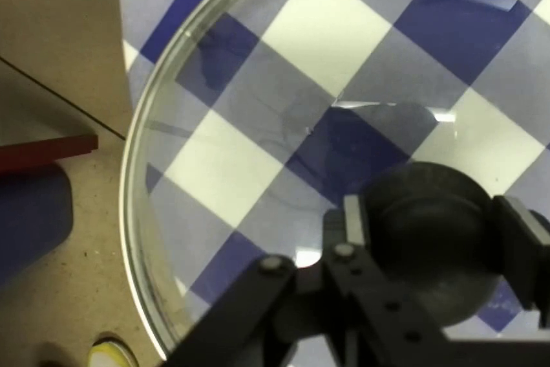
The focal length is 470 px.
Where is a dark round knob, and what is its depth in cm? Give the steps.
Position in the image: (430, 247)
Endpoints: (419, 161), (450, 324)
Size in the image = √((450 − 419)² + (324 − 161)²) = 166 px
Real size ≈ 5.6 cm
Depth = focal length × real size ÷ size in the image = 470 × 5.6 ÷ 166 = 15.9 cm
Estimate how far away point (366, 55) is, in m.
0.216
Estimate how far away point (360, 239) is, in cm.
13.4
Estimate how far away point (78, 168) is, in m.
1.055
